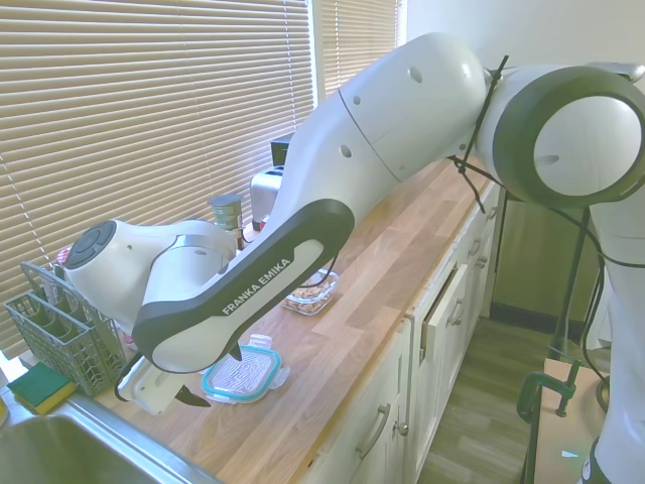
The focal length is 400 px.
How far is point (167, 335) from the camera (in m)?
0.370
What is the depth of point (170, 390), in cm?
56.0
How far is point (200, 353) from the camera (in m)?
0.386
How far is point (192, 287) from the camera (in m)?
0.395
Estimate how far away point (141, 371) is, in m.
0.516
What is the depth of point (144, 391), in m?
0.521
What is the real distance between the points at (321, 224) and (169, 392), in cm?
38.2
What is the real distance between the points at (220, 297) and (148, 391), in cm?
26.2
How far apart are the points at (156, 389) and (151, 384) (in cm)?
1.2
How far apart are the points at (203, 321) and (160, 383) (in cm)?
23.7
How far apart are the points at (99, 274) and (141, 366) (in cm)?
16.4
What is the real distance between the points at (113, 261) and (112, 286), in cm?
3.0
